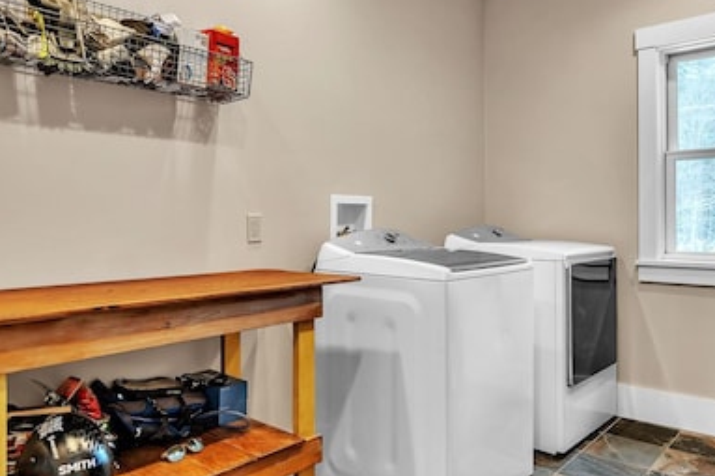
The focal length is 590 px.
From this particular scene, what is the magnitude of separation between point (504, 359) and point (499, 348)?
0.22ft

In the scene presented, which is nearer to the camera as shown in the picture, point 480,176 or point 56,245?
point 56,245

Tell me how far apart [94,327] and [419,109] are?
7.26 feet

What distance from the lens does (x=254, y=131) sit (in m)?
2.36

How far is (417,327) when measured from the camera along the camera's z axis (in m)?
2.06

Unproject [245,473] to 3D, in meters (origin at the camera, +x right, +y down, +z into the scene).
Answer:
(-0.32, 0.67, 1.70)

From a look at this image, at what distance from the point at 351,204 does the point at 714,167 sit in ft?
6.12

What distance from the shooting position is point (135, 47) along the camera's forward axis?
1.84 m

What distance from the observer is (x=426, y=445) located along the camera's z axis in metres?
2.06

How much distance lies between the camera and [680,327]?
300 centimetres

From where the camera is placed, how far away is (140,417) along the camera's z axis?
177cm

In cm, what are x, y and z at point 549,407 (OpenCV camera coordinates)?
(88, 78, 271)

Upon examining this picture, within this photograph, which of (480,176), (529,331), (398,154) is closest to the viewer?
(529,331)

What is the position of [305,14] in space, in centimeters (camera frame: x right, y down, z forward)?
(-23, -98, 255)

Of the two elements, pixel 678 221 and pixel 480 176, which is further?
pixel 480 176

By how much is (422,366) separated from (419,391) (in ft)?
0.29

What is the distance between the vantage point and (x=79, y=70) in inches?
67.6

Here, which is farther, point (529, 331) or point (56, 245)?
point (529, 331)

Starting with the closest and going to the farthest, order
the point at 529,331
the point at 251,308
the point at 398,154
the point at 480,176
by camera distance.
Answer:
1. the point at 251,308
2. the point at 529,331
3. the point at 398,154
4. the point at 480,176

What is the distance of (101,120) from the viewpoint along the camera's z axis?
192 centimetres

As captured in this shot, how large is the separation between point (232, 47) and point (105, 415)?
4.20 ft

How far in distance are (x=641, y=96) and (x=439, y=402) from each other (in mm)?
2052

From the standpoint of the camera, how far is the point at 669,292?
9.95 feet
